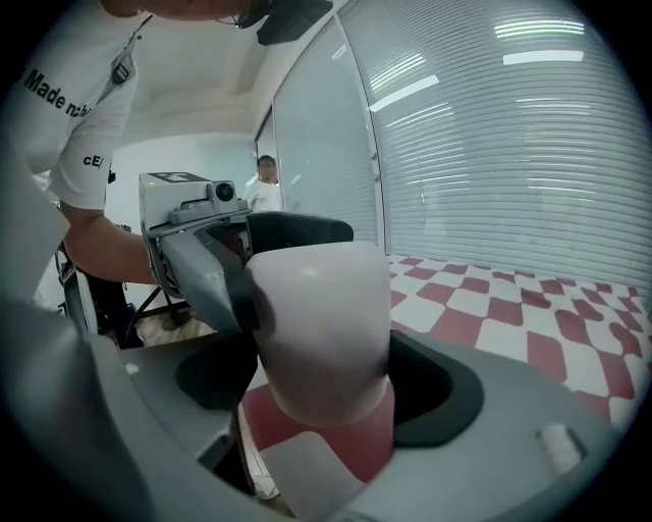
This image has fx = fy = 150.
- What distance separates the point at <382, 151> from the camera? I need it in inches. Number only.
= 21.0
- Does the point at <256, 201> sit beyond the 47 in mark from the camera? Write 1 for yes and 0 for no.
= 1
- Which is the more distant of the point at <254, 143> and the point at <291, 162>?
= point at <254, 143>
